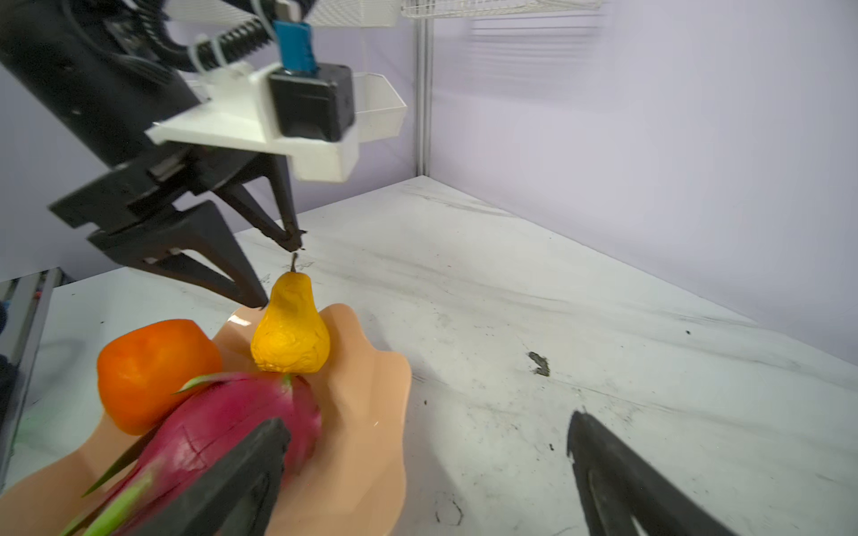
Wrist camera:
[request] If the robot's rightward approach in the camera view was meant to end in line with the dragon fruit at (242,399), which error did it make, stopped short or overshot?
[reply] overshot
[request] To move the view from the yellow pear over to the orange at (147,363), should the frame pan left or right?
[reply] left
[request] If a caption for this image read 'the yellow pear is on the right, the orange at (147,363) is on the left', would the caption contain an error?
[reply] no
